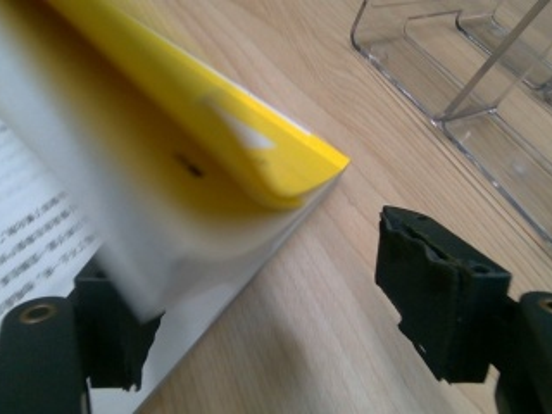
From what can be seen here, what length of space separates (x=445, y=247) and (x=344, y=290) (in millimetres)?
68

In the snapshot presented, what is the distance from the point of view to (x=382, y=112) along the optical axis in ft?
0.680

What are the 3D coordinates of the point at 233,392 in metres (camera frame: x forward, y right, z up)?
(0.114, -0.013, -0.057)

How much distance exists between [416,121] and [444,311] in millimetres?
157

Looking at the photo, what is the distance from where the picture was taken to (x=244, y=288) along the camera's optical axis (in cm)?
13.3

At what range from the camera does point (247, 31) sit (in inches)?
8.63

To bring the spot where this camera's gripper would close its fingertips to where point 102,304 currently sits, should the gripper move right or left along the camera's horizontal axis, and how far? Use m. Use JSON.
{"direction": "left", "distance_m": 0.030}

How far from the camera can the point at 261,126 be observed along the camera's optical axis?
0.583ft

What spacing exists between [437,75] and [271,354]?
203mm

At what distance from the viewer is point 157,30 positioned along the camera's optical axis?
201mm

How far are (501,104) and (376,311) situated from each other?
172mm

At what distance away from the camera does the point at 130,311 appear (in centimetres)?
7.0

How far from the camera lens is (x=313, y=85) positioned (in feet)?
0.676

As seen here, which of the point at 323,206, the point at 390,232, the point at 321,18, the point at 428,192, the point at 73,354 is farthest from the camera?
the point at 321,18

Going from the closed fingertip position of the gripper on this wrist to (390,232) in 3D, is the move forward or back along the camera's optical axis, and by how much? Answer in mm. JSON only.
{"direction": "back", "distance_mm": 19}

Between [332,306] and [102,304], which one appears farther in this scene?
[332,306]

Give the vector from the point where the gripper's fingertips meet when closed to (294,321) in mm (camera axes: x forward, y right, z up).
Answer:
(18, 7, -33)

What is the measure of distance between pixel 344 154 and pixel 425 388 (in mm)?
102

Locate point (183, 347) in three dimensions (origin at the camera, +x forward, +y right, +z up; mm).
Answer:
(117, -29, -45)

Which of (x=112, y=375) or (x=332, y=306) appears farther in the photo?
(x=332, y=306)

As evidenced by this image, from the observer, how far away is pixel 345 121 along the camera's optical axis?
0.642 ft

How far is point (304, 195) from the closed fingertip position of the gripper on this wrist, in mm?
51

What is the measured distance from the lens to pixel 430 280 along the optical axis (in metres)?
0.079

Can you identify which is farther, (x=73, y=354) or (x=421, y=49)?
(x=421, y=49)

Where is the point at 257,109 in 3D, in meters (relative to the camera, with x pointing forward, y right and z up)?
(0.183, -0.009, 0.048)

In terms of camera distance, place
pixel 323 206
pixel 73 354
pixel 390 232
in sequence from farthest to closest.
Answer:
pixel 323 206 → pixel 390 232 → pixel 73 354

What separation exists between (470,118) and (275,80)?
11.4 centimetres
